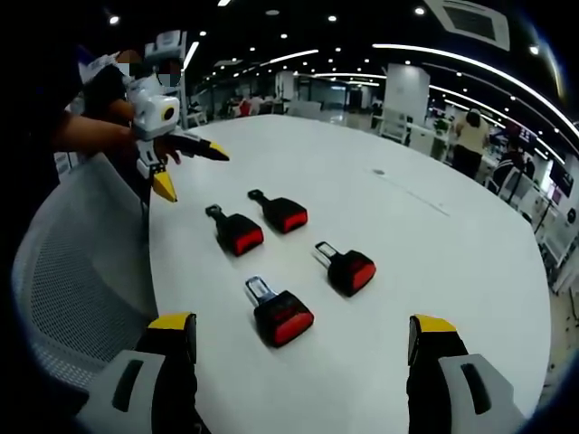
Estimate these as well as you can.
[INFO] farther of point (398, 200) and point (256, 342): point (398, 200)
[INFO] point (398, 200)–point (390, 348) distance: 35.4 centimeters
[INFO] point (327, 298) range from camera: 22.1 centimeters
[INFO] point (159, 142) vs point (217, 67) closest: point (159, 142)
